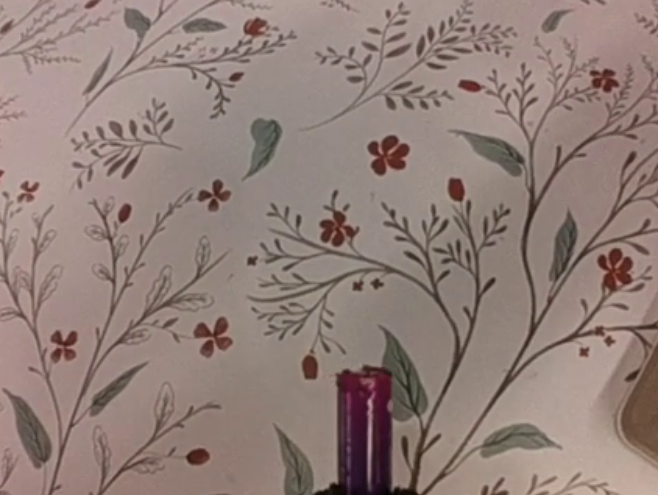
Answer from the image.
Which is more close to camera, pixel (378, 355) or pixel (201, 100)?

pixel (378, 355)

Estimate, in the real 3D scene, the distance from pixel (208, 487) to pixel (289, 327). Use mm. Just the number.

62

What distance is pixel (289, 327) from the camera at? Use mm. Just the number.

180

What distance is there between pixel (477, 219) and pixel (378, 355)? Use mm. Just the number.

61

